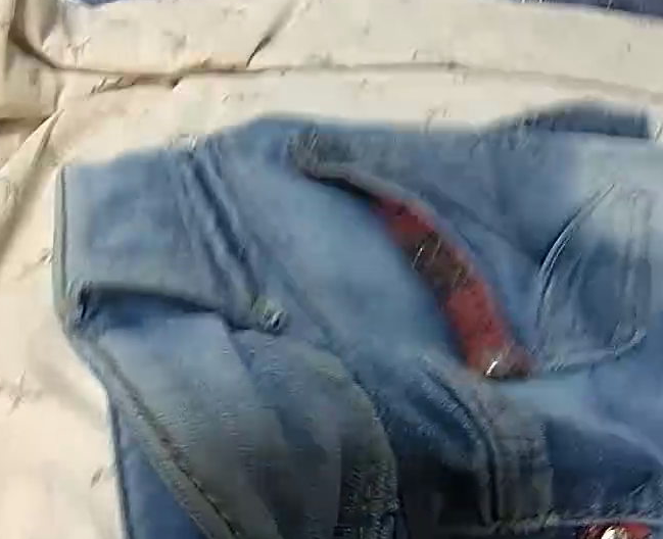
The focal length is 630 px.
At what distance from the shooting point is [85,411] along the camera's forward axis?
20.4cm

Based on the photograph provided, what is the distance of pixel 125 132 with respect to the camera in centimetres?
32.1

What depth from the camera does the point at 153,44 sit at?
363 millimetres

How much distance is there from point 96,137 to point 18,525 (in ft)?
0.691

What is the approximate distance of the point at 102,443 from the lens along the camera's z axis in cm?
19.6

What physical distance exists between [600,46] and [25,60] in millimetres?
383

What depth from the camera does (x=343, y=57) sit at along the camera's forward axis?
38.2cm

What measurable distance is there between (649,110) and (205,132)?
27.8cm

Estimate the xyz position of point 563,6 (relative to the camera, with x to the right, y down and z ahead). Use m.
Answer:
(0.188, -0.219, 0.459)

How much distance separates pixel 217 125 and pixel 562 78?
0.222m

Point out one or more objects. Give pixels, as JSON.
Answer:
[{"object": "jeans", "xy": [626, 306]}]

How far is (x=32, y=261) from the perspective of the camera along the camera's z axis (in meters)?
0.257

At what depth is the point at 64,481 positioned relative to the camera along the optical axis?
186mm

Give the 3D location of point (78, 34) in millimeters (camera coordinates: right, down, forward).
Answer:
(-156, -152, 353)

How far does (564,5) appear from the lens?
0.462 metres
